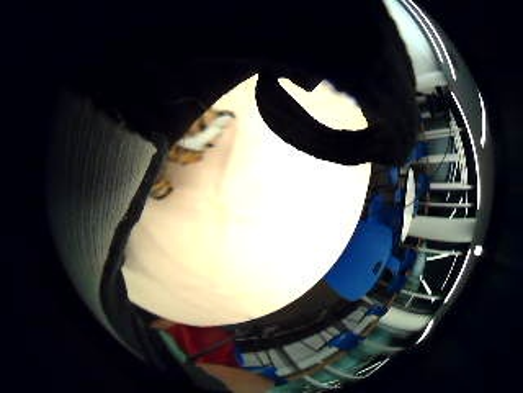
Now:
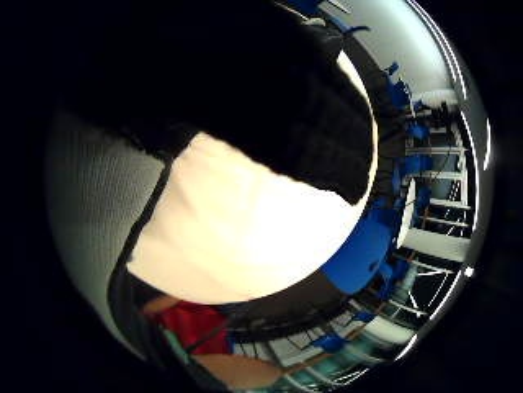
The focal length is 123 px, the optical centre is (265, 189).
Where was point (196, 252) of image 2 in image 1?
[180, 286]
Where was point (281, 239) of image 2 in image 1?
[268, 264]
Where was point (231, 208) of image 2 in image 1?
[199, 243]
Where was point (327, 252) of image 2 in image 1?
[328, 263]
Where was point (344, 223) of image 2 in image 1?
[343, 228]
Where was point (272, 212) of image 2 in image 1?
[248, 238]
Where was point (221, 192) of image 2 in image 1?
[184, 228]
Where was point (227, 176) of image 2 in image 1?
[187, 210]
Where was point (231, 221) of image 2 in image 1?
[203, 256]
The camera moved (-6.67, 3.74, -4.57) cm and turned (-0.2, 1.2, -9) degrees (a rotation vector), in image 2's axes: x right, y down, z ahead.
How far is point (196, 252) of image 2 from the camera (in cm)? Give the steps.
In image 1: (180, 286)
Lens distortion: too large to triangulate
Estimated depth: about 21.9 cm
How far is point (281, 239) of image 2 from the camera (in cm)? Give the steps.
In image 1: (268, 264)
Lens distortion: too large to triangulate
Estimated depth: about 29.3 cm
